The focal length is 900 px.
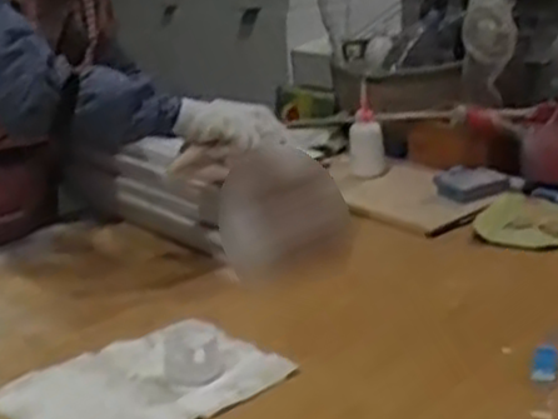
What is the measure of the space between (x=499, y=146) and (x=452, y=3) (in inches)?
22.59

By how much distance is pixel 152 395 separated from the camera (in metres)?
0.98

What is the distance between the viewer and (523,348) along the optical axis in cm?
98.5

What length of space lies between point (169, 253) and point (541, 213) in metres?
0.58

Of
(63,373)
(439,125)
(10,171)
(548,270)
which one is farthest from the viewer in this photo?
(439,125)

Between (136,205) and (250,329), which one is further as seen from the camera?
(136,205)

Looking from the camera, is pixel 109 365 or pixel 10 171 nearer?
pixel 109 365

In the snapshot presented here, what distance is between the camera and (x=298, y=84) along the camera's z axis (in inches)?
93.87

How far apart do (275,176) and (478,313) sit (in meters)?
0.32

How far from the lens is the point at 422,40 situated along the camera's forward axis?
177.5cm

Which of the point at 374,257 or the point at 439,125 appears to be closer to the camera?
the point at 374,257

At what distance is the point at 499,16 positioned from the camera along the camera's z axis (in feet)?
5.15

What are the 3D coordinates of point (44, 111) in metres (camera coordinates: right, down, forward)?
(-0.286, -0.119, 1.129)

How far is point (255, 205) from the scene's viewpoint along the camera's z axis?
1243 mm

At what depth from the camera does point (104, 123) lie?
1131 millimetres

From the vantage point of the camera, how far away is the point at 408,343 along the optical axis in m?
1.03

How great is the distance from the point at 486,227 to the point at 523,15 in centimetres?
53.3

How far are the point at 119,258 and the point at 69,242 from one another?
106 millimetres

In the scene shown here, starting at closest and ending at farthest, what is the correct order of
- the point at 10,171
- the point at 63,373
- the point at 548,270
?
the point at 63,373
the point at 548,270
the point at 10,171

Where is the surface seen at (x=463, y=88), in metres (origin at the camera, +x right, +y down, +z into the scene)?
(0.342, -0.225, 1.661)

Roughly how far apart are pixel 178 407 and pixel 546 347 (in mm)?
408

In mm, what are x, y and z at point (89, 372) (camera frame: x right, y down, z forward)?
(-213, 183, 1030)

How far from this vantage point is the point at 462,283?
118.4 cm
